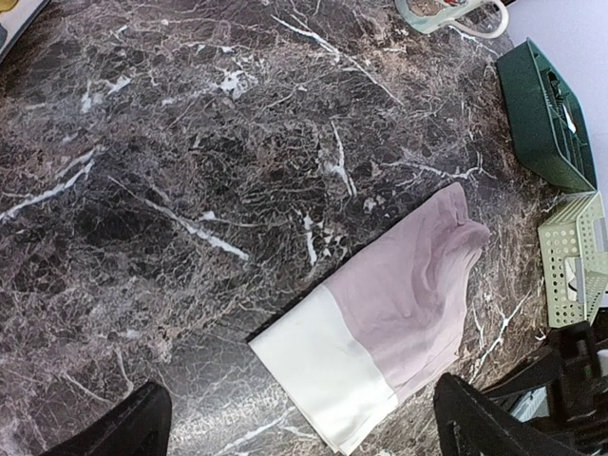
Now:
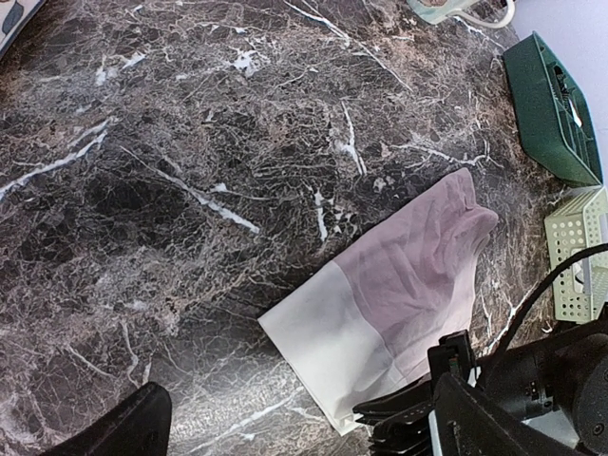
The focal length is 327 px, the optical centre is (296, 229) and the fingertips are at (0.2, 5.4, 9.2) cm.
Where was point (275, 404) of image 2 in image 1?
[267, 424]
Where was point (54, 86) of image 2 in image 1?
[40, 114]
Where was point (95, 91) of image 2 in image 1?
[81, 119]
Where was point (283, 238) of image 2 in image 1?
[272, 264]
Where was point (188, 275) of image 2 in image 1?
[179, 303]
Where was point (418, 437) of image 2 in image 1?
out of view
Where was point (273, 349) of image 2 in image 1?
[264, 372]
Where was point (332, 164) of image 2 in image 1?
[322, 187]
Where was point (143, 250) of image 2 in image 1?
[134, 280]
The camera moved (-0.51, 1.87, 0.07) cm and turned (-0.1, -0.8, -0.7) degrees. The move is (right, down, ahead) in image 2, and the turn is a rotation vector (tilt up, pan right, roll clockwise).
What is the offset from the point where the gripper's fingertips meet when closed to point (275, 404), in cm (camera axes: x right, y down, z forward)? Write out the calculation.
In image 1: (267, 424)
Lens distortion: too large to triangulate
Depth by eye: about 22.5 cm
Right of the camera: about -1.6 cm
Down from the camera: about 13.4 cm
From the fingertips = (right, down, depth) - fingertips = (-1.6, 13.4, 22.5) - (0.2, 5.4, 9.2) = (-1.8, 8.0, 13.3) cm
Between the fingers? no
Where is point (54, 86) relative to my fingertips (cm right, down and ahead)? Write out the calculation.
In image 1: (40, 114)
Lens distortion: too large to triangulate
Depth by eye: about 17.7 cm
Right of the camera: about -17.7 cm
Down from the camera: about -10.4 cm
From the fingertips = (right, down, depth) - fingertips = (-17.7, -10.4, 17.7) - (0.2, 5.4, 9.2) = (-17.9, -15.8, 8.5) cm
Between the fingers? no
